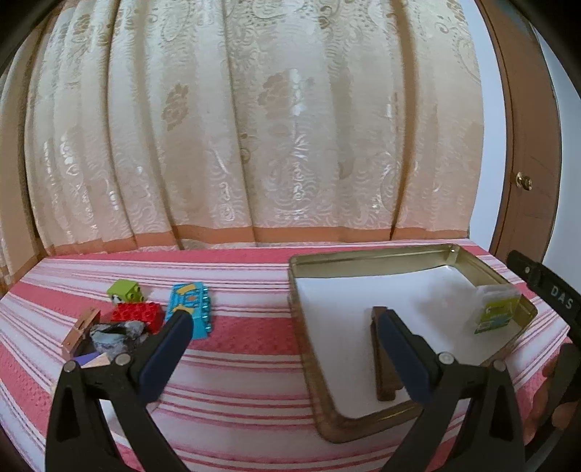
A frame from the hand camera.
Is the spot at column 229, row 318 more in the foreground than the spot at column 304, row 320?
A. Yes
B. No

B

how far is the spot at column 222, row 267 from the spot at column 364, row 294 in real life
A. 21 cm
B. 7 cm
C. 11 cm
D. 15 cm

A

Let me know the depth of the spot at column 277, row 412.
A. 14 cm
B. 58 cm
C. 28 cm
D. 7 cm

A

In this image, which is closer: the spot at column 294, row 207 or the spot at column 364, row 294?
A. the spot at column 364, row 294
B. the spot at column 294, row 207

A

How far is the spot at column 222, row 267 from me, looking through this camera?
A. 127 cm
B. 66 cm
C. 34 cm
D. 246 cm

C

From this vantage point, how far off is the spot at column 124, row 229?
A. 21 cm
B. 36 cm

B

